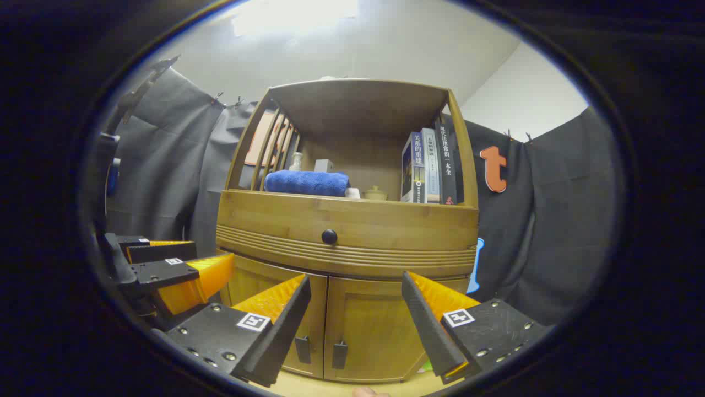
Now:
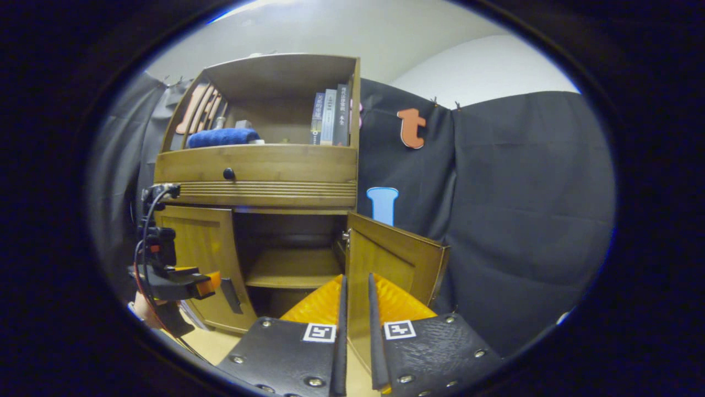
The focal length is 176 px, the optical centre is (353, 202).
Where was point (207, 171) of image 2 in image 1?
[296, 227]
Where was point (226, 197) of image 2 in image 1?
[323, 263]
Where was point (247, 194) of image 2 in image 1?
[351, 262]
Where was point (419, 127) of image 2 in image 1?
[501, 167]
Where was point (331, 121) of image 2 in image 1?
[436, 169]
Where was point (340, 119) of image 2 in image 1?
[446, 167]
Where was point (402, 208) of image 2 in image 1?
[487, 257]
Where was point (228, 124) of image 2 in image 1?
[306, 162]
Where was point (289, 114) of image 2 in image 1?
[372, 154]
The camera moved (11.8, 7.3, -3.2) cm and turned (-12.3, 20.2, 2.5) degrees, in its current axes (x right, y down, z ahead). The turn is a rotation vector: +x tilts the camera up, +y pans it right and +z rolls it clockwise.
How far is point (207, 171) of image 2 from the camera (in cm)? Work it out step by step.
Match in image 1: (296, 227)
Lens distortion: too large to triangulate
Depth ≈ 28.4 cm
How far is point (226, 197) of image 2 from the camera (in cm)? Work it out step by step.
Match in image 1: (323, 263)
Lens distortion: too large to triangulate
Depth ≈ 29.9 cm
